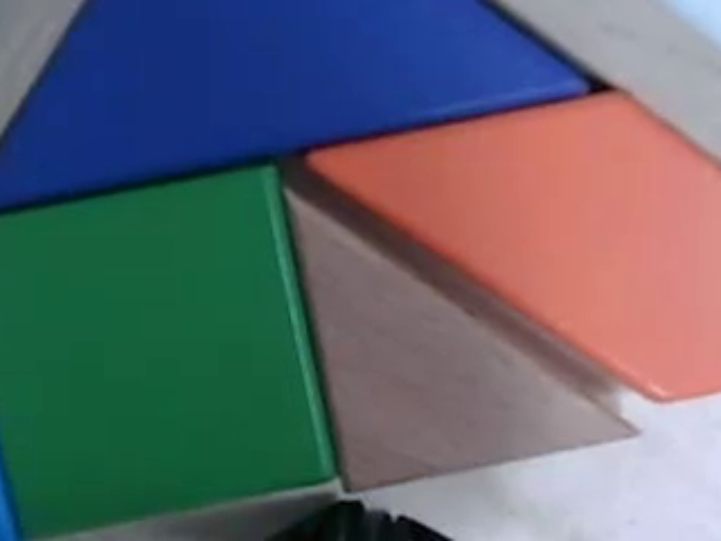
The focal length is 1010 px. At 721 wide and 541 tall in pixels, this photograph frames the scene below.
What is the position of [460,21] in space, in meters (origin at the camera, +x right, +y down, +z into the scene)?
(0.011, -0.026, 0.111)

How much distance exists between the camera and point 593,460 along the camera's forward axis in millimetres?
122

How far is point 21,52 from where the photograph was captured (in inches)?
4.37

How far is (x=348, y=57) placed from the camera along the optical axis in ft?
0.364

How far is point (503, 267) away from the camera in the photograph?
11.2 cm

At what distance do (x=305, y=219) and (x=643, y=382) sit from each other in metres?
0.042

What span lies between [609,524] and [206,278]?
0.189ft

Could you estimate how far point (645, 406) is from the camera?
12.2 centimetres

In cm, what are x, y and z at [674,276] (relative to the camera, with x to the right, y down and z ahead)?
(3.5, 0.1, 11.3)

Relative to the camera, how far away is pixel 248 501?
122 mm

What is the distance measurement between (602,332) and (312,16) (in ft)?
0.152

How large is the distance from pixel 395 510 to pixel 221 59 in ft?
0.182

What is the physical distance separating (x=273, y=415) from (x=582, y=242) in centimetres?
3.9

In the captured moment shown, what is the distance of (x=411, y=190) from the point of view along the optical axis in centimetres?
11.1

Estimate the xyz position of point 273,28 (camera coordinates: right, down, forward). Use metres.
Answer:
(-0.009, -0.025, 0.111)

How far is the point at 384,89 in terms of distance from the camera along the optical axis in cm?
11.1

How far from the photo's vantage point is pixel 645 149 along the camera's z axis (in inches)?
4.41

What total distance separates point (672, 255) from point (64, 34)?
69 millimetres
